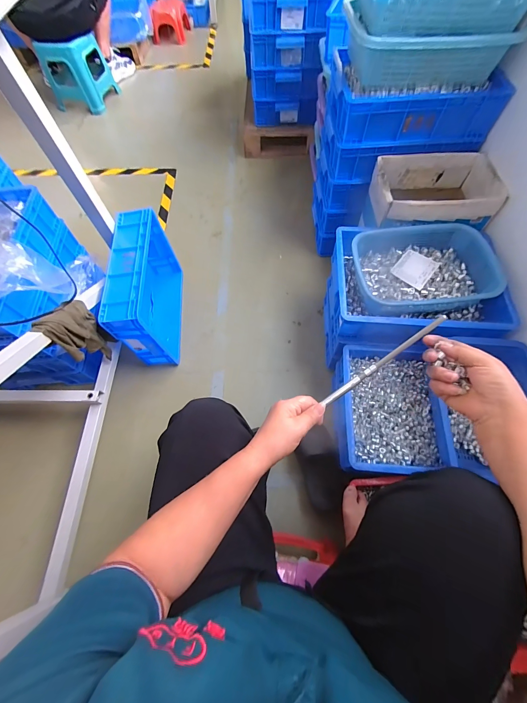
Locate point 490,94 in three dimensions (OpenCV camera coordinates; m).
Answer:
(0.565, -0.640, 0.713)

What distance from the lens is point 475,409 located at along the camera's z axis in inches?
14.34

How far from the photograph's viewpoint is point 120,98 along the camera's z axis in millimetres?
1668

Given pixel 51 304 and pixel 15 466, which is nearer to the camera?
pixel 51 304

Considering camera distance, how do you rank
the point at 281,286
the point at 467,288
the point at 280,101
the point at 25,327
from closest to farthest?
1. the point at 25,327
2. the point at 467,288
3. the point at 281,286
4. the point at 280,101

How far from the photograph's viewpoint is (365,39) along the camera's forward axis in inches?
25.67

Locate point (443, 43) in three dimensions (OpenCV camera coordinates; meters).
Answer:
(0.408, -0.699, 0.649)

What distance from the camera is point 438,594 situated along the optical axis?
11.96 inches

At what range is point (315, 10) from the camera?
1.044m

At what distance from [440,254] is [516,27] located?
19.01 inches

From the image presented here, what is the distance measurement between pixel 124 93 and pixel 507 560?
8.078ft

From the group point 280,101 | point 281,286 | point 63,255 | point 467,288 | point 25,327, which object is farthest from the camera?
point 280,101

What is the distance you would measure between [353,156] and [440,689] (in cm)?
104.7

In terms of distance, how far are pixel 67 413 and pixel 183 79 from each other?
206.3 centimetres

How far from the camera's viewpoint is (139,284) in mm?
761

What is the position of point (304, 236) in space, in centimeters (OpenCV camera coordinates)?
(17.2, -48.3, 120.6)

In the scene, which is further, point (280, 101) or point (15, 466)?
point (280, 101)

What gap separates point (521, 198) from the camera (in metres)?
0.692

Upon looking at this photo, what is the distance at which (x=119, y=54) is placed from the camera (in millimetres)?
1666

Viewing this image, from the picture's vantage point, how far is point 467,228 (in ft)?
2.460

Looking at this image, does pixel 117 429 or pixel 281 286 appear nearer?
pixel 117 429

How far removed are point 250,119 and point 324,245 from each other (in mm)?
800

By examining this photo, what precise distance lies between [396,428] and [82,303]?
821 mm
